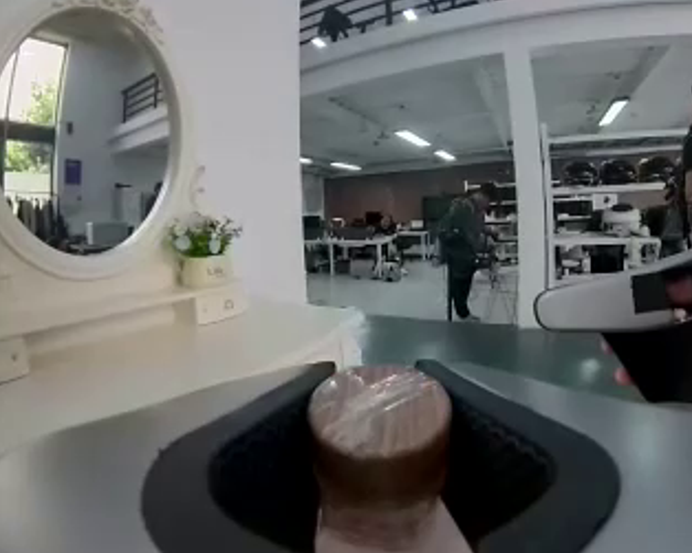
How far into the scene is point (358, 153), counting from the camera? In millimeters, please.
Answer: 4556
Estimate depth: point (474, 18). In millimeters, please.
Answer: 2185
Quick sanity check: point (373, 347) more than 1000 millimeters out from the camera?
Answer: yes
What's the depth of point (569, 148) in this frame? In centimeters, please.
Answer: 237.5
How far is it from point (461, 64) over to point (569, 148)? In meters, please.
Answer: 1.270
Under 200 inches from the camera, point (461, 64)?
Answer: yes
